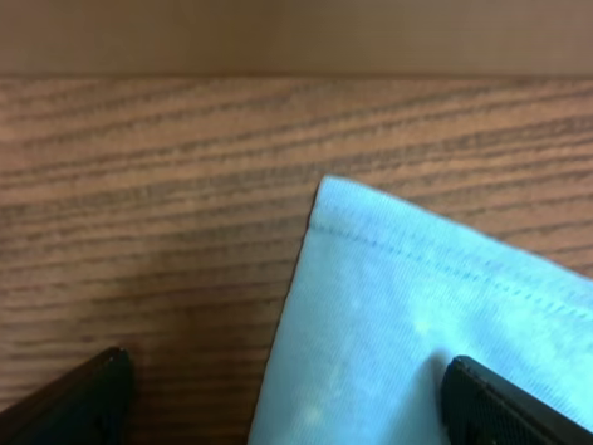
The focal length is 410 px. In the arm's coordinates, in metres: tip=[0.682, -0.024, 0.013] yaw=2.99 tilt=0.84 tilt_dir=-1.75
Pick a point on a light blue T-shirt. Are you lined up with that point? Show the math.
Light blue T-shirt: at (413, 294)
Spot straight below the gripper: (286, 373)
Error right in the picture ≈ 0.033 m
Error up in the picture ≈ 0.020 m
Picture right, in the arm's axes = (cos(yaw), sin(yaw)) = (cos(2.99), sin(2.99)) = (-0.989, 0.151)
Picture up, in the arm's axes = (-sin(yaw), cos(yaw)) = (-0.151, -0.989)
Move = error right * picture right + error up * picture up = 0.033 * (-0.989, 0.151) + 0.020 * (-0.151, -0.989) = (-0.036, -0.015) m
Target = tip + move = (0.682, -0.024) + (-0.036, -0.015) = (0.646, -0.039) m
Length of the move = sqrt((-0.036)^2 + (-0.015)^2) = 0.039 m
Lined up (within 0.02 m)? 0.039 >= 0.02, so no
